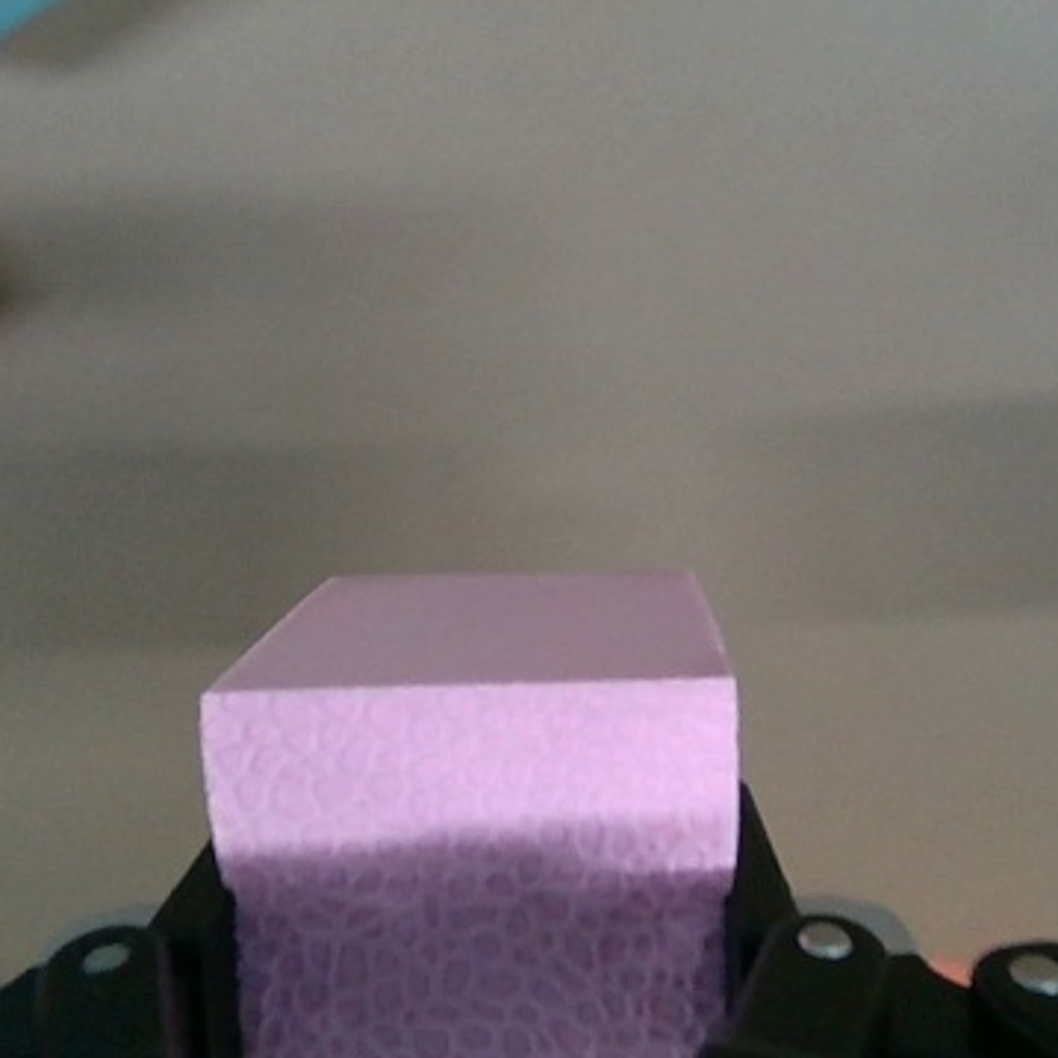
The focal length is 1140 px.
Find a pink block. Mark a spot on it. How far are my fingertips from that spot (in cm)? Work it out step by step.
Where the fingertips would meet: pixel (498, 826), depth ~ 16.4 cm
Pink block: pixel (470, 773), depth ~ 12.7 cm
Forward = object depth - fingertip depth = 12.7 - 16.4 = -3.7 cm
Right of the fingertips ~ -0.1 cm
Down from the fingertips ~ -1.9 cm
Total distance = sqrt(forward**2 + right**2 + down**2) = sqrt((-3.7)**2 + (-0.1)**2 + (-1.9)**2) = 4.2 cm
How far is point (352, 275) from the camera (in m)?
0.317
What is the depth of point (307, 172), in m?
0.309
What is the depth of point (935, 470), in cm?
32.8
